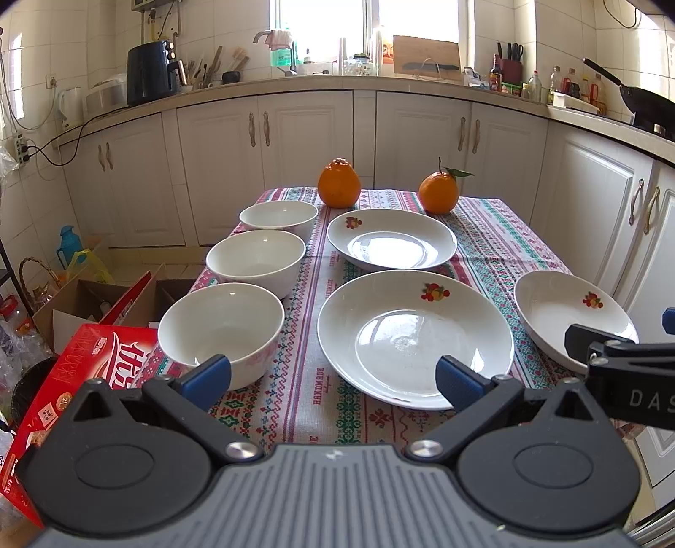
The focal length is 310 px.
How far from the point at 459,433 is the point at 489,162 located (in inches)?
52.63

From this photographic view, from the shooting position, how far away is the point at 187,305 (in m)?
0.27

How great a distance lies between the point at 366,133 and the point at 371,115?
0.08 m

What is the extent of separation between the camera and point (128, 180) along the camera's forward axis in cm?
124.4

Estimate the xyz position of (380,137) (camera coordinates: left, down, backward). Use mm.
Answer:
(-180, -570, -1120)

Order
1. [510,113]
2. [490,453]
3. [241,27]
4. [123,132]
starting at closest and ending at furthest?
[490,453] → [510,113] → [123,132] → [241,27]

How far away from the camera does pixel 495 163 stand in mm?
1121

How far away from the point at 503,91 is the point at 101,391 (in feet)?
5.78

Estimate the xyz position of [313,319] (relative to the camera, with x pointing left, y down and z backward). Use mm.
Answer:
(22, 37, -328)

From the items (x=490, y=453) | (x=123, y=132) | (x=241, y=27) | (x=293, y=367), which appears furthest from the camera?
(x=241, y=27)

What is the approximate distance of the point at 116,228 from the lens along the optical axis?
1.40 m

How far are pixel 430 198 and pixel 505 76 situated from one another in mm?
1311

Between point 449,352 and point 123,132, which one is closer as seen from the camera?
point 449,352

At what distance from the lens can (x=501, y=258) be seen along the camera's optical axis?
43.4 cm

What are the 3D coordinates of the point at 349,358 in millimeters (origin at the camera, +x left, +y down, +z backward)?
(-13, 65, -265)

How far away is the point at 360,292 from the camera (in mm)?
326

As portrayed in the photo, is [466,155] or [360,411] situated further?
[466,155]

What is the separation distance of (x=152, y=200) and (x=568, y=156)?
1832mm

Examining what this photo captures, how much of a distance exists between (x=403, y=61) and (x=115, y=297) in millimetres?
1602

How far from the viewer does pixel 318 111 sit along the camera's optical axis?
3.524 ft

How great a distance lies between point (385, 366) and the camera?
0.878ft

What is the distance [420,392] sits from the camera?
24.5cm

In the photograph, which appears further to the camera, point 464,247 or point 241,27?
point 241,27
